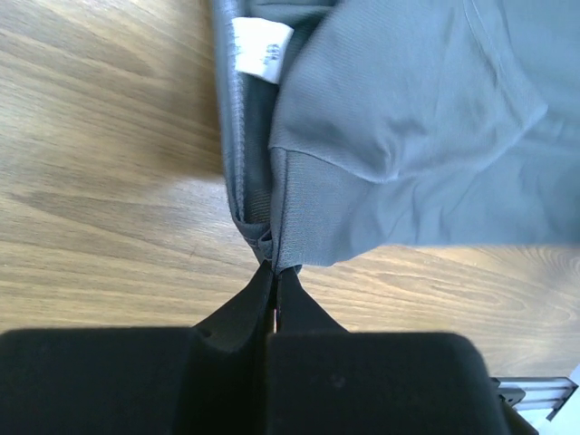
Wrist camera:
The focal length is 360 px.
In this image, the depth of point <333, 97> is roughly 19.2 cm.
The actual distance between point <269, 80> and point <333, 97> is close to 3.7 cm.
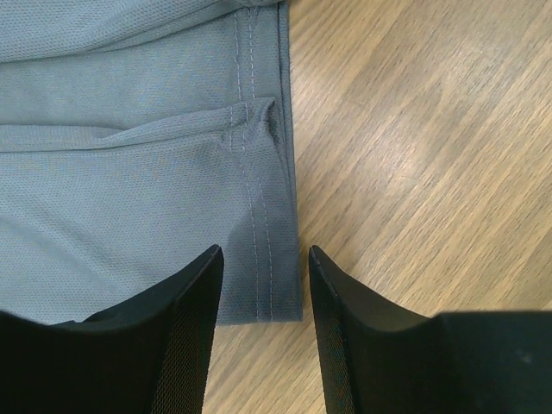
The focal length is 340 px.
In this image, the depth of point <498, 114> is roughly 14.6 cm.
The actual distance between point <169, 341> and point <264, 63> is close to 12.1 cm.
